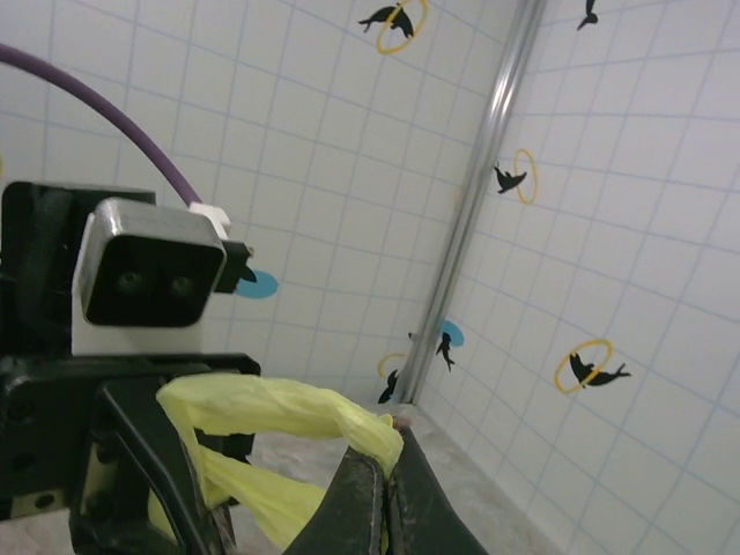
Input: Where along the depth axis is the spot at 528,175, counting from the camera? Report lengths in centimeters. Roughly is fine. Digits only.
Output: 79
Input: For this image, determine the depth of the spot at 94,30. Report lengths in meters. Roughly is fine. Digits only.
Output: 0.56
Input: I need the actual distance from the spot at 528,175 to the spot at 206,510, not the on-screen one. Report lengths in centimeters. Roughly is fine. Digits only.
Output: 77
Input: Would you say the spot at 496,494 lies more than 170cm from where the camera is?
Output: No.
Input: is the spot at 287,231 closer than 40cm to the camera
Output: No.
